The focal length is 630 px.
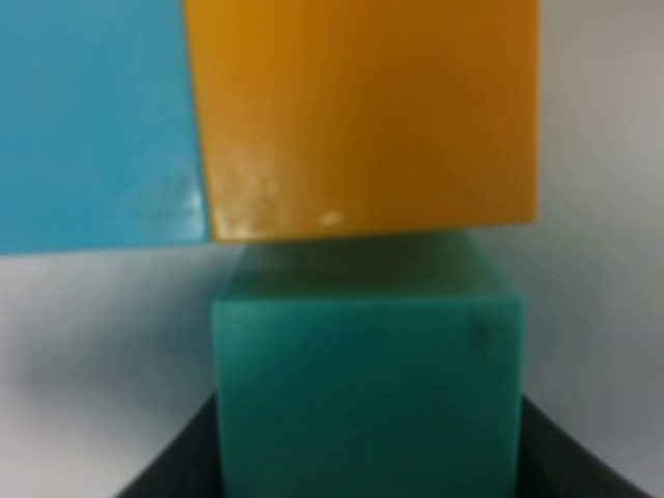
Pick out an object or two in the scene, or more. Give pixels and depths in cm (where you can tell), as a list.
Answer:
- matte teal-green cube [365, 398]: 9.1 cm
- sky-blue cube [97, 123]
- orange cube [363, 113]: 8.1 cm

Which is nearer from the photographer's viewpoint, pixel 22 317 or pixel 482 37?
pixel 482 37

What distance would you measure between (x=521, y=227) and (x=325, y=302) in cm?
4.7

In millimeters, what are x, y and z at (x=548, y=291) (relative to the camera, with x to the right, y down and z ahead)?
(40, 8, 118)

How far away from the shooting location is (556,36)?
109 millimetres

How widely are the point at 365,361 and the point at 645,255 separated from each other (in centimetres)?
6.0

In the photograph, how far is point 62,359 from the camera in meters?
0.123

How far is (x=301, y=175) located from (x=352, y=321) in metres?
0.022

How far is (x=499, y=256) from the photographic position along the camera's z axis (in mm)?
117

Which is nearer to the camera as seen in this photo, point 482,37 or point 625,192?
point 482,37

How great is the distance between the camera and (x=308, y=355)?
9.0cm

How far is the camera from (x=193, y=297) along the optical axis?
0.120 meters

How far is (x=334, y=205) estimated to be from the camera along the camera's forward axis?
0.084m

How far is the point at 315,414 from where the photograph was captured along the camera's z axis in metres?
0.092

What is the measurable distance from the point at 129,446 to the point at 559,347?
78 millimetres

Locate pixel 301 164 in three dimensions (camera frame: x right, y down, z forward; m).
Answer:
(-0.004, -0.011, 0.083)

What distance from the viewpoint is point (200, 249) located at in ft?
0.389
